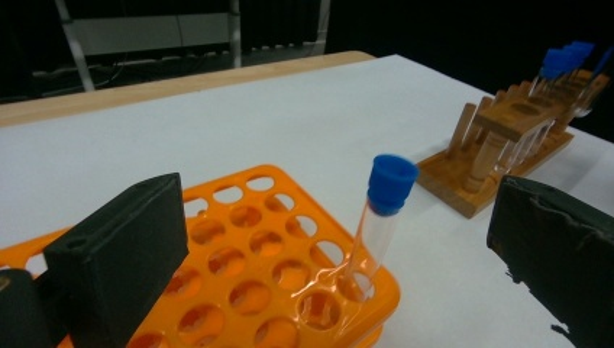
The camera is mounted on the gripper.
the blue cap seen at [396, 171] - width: 1.4 centimeters.
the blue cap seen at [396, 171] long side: 2.3 centimeters.
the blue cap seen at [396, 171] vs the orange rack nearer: The blue cap.
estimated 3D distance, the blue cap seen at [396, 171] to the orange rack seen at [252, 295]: 8.8 centimeters.
